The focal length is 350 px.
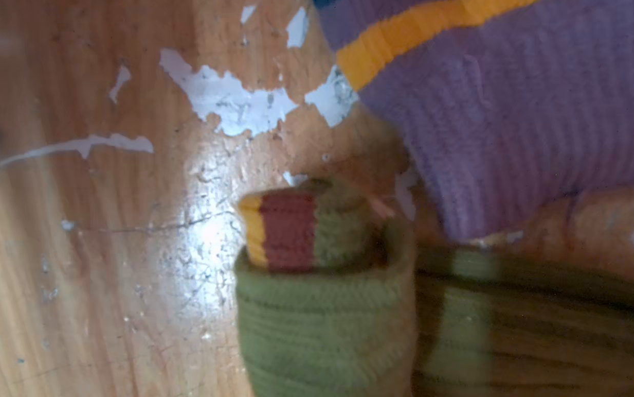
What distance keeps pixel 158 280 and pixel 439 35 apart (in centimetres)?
10.2

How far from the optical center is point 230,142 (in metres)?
0.10

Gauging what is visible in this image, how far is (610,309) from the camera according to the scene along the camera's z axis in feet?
0.31

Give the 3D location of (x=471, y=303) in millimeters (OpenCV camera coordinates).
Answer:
(44, 28, 97)

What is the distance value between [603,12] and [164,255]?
0.13 metres

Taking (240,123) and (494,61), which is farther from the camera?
(240,123)

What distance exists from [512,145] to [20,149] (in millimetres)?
135

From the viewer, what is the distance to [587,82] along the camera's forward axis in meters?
0.07

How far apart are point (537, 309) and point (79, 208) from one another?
0.14 m

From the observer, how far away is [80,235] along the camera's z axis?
0.359ft

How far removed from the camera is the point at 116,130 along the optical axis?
0.334ft

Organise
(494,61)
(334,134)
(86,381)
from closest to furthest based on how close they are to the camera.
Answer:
(494,61) → (334,134) → (86,381)

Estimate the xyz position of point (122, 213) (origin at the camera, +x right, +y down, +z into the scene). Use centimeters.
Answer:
(-5.9, 0.5, 10.7)

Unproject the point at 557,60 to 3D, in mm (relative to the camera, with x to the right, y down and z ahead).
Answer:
(52, -28, 74)

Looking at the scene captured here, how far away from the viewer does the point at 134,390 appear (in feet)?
0.39

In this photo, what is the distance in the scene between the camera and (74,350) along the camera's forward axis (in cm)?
11.8

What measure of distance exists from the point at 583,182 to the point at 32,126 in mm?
148

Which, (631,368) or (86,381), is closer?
(631,368)

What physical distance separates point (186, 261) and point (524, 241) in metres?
0.10

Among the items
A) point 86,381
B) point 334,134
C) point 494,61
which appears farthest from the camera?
point 86,381

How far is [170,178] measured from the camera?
103 millimetres

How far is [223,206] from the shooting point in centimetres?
10.3

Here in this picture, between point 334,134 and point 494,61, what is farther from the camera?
point 334,134
